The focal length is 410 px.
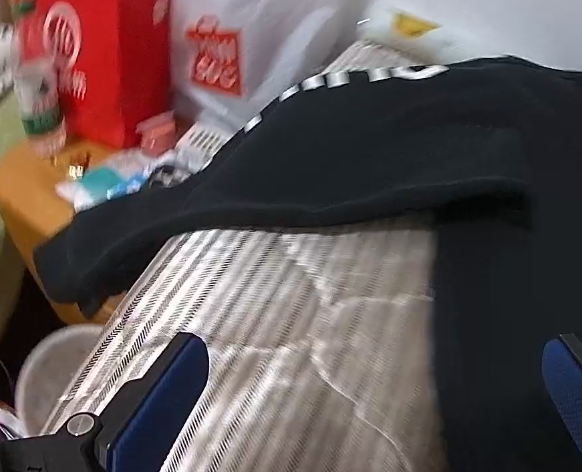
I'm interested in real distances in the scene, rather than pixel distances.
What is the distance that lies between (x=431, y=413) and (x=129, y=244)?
0.22 m

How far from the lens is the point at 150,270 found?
234 mm

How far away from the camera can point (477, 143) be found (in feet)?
1.00

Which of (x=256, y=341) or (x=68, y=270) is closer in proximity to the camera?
(x=256, y=341)

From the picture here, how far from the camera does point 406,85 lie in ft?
1.21

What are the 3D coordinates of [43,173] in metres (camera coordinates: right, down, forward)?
(-0.341, -0.077, 0.482)

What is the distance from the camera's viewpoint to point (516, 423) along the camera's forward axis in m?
0.17

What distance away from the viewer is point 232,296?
8.77 inches

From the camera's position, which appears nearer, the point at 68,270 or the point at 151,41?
the point at 68,270

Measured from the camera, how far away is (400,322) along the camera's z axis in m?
0.22

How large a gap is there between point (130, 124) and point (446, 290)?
436 mm

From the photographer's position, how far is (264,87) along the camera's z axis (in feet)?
1.58

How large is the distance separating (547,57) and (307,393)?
49.1cm

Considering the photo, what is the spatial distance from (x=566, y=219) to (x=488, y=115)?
0.419 feet

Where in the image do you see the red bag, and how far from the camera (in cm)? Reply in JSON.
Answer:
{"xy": [106, 37], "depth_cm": 40.4}

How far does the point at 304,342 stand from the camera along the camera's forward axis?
0.21 meters

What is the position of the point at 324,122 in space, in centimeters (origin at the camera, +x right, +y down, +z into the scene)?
(2.6, -9.3, 32.9)

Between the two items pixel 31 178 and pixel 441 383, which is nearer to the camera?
pixel 441 383
